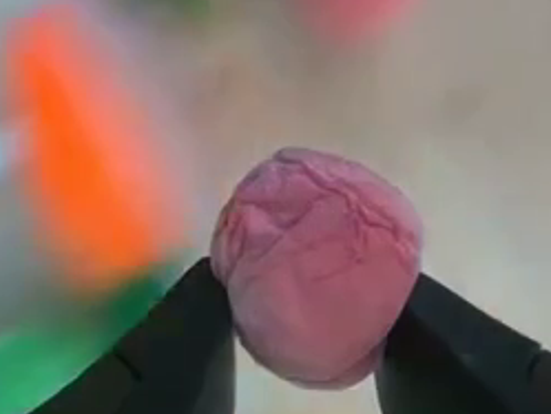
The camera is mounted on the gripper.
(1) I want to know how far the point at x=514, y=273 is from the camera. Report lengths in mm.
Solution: 200 mm
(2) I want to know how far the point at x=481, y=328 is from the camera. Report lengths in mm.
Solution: 82 mm
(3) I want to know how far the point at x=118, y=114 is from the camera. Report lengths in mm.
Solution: 156 mm
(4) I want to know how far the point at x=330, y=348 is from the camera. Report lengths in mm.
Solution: 91 mm
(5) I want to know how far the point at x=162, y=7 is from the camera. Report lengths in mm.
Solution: 193 mm
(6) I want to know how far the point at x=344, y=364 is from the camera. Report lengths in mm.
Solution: 92 mm
